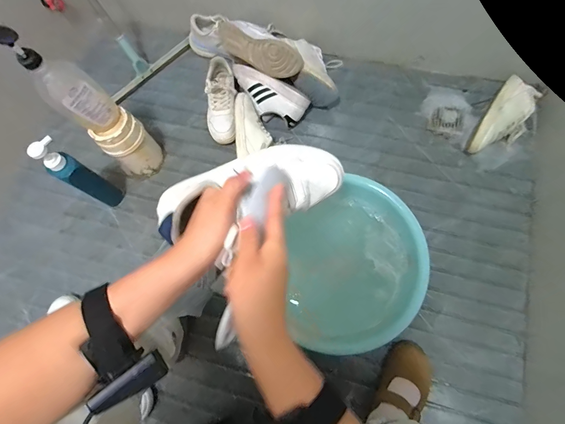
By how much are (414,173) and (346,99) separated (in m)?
0.298

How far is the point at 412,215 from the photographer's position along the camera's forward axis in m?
0.648

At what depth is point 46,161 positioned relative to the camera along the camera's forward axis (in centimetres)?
66.3

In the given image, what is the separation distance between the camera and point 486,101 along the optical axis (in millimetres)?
861

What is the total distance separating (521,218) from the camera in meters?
0.745

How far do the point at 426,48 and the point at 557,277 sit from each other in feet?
2.147

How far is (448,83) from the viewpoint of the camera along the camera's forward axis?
89.7 centimetres

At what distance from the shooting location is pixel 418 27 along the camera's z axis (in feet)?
2.765

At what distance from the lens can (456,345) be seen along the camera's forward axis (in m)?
0.709

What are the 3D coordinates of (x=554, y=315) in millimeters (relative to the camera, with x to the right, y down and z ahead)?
(573, 217, 654)

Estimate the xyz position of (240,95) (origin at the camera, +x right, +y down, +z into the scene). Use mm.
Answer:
(-117, -322, 857)

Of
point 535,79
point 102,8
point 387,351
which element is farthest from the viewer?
point 102,8

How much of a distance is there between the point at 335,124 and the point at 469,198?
1.342 feet

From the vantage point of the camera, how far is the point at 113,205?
84.5 cm

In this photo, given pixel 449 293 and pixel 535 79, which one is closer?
pixel 449 293

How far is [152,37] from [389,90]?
79.8 centimetres

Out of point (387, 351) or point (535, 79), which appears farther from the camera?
point (535, 79)

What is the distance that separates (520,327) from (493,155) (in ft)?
1.418

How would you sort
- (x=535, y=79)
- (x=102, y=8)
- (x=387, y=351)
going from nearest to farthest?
(x=387, y=351), (x=535, y=79), (x=102, y=8)

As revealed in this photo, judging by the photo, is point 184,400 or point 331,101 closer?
point 184,400

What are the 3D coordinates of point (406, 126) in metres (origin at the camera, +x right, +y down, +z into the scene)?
(0.355, -0.243, 0.887)

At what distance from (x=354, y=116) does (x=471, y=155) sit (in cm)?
33.0

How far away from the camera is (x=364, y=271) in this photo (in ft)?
2.385
